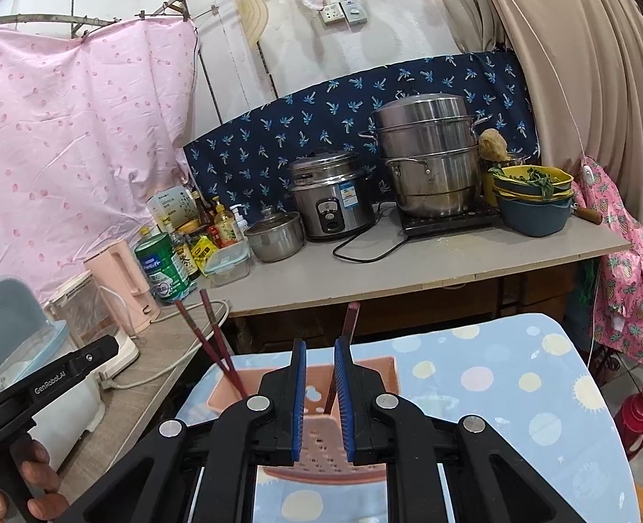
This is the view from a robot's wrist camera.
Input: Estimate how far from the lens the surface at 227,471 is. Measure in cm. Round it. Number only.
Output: 5
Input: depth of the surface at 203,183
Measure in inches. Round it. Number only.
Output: 47
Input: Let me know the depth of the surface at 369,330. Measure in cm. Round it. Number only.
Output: 74
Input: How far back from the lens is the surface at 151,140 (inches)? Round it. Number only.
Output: 35
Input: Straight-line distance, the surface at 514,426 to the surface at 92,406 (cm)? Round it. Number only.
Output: 65
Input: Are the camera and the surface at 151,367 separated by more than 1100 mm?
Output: No
